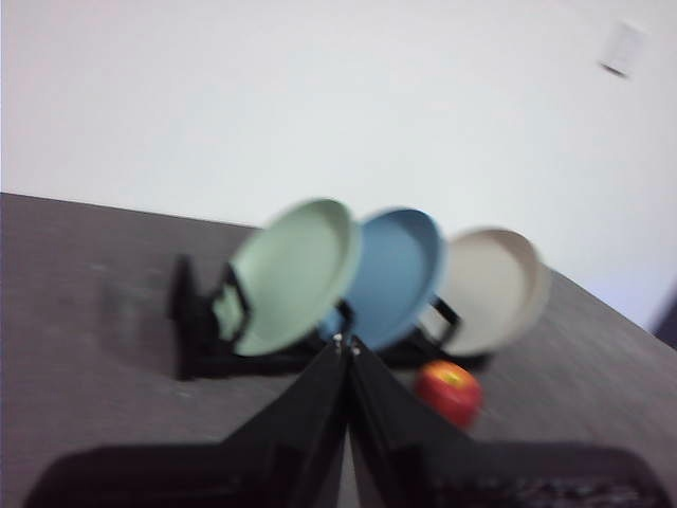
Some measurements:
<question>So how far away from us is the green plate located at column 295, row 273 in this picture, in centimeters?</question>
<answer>54.4</answer>
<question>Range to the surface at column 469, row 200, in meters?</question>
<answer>1.050</answer>
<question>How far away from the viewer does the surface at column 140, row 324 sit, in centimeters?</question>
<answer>52.3</answer>
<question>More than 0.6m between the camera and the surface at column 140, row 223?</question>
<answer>Yes</answer>
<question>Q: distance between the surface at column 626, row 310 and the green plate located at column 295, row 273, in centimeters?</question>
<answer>136.6</answer>
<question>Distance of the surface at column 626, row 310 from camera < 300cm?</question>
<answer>Yes</answer>
